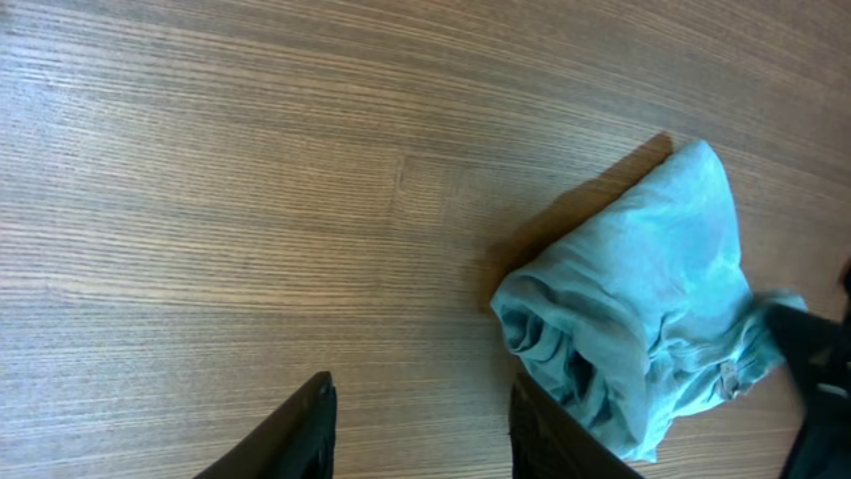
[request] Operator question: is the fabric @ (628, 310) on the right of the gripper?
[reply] yes
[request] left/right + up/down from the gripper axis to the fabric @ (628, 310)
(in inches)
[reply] Move the gripper 5.2 inches right and 3.6 inches down.
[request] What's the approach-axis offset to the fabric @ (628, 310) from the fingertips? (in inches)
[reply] Looks like 6.3 inches.
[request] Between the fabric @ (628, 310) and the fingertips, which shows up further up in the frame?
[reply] In the frame, the fabric @ (628, 310) appears further up.
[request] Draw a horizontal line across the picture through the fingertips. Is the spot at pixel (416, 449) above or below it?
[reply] In the picture, the spot at pixel (416, 449) is below the fingertips.
